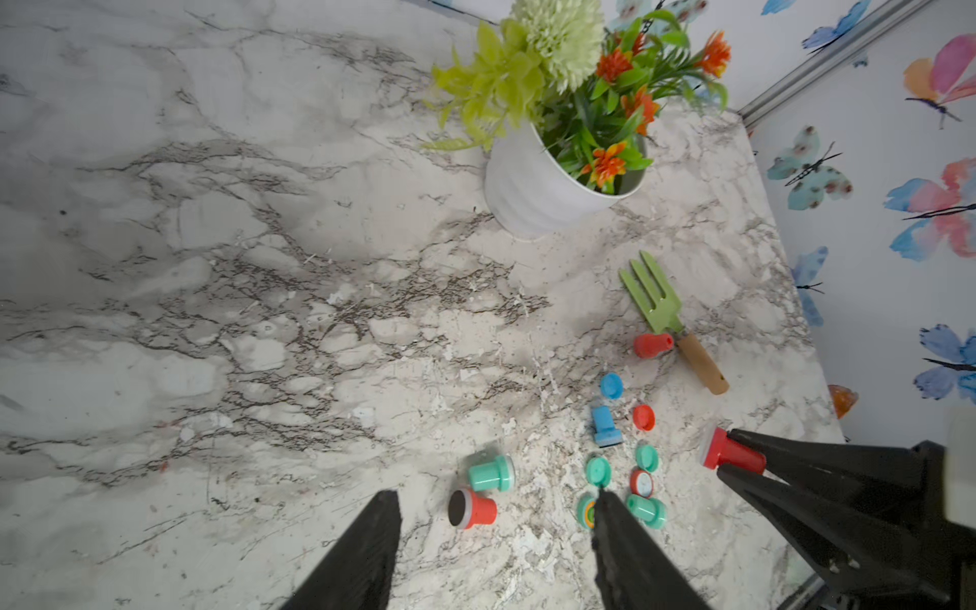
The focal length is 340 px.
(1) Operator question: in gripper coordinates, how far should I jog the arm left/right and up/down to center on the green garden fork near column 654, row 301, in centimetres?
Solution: 20.5 cm to the right, 9.7 cm down.
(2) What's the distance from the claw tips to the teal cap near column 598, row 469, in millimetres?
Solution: About 286 mm.
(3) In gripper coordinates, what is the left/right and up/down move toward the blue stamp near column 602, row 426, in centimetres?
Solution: 10.9 cm to the right, 16.2 cm down.
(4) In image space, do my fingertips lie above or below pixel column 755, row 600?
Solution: Above.
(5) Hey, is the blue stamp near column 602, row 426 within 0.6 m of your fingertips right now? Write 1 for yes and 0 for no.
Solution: 1
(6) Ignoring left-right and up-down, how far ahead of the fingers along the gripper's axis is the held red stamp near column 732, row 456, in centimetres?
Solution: About 8.3 cm.
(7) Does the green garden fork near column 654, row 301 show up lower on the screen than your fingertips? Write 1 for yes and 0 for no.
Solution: 0.
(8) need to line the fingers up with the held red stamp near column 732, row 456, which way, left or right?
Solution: Right.
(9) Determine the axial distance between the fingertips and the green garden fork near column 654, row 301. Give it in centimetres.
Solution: About 32.8 cm.
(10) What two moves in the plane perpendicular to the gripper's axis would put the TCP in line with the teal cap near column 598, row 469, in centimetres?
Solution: 10.5 cm to the right, 19.9 cm down.
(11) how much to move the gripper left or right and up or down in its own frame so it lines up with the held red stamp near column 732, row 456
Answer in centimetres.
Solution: 14.3 cm to the right, 7.6 cm down.
